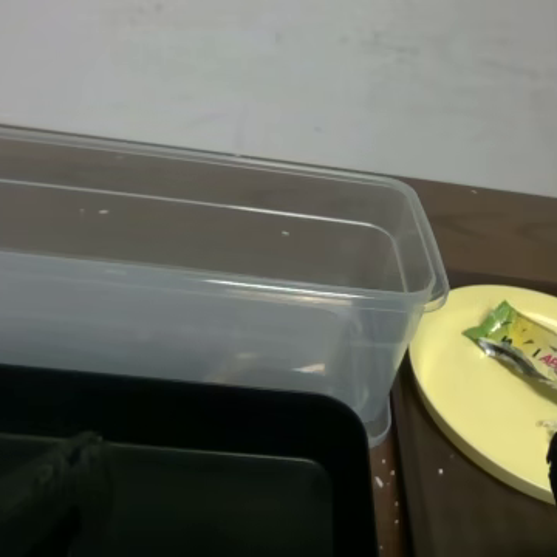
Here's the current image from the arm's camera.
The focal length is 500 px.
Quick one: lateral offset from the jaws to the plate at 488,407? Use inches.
3.9in right
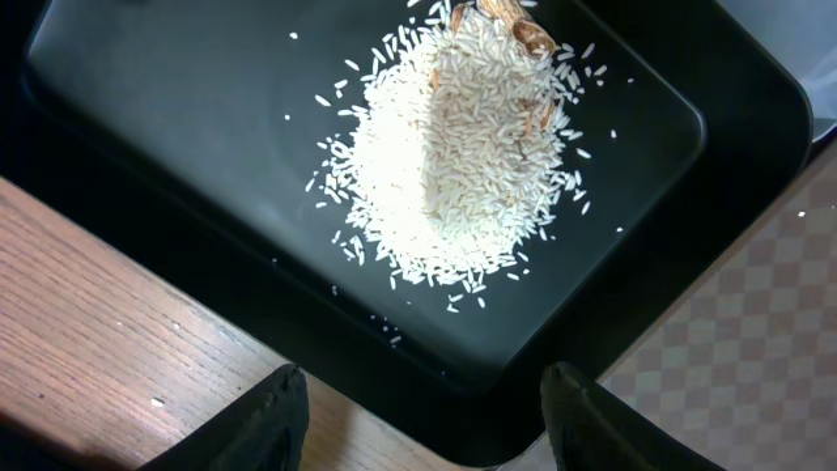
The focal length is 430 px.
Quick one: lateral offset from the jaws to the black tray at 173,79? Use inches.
4.0in left
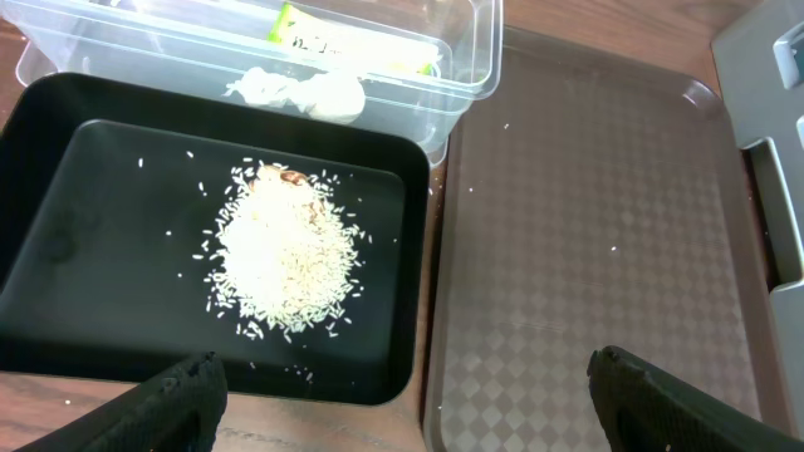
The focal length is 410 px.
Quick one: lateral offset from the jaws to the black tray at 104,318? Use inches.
7.6in left
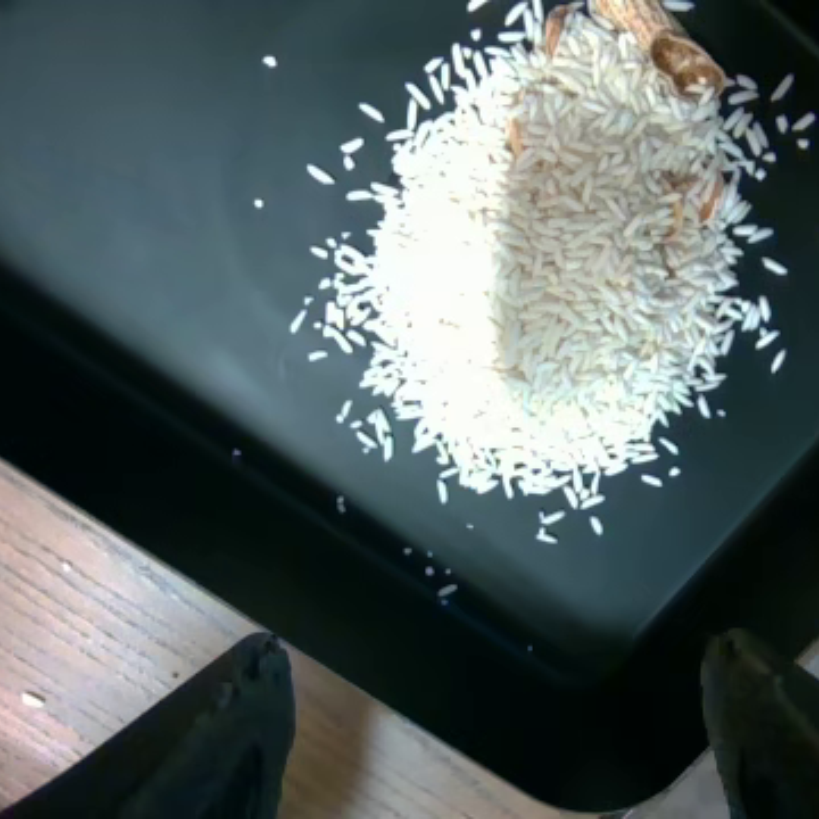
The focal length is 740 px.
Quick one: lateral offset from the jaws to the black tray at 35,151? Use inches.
4.3in left
